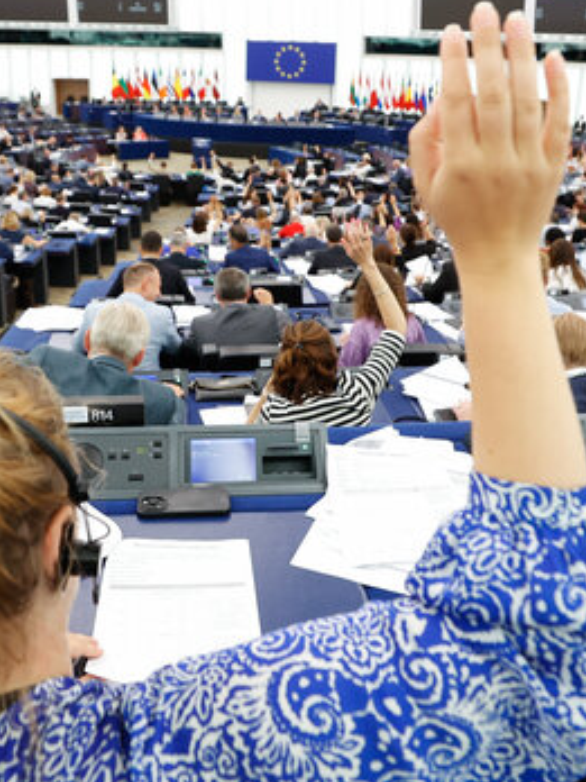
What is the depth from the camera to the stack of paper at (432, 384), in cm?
288.7
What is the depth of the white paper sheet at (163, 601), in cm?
140.2
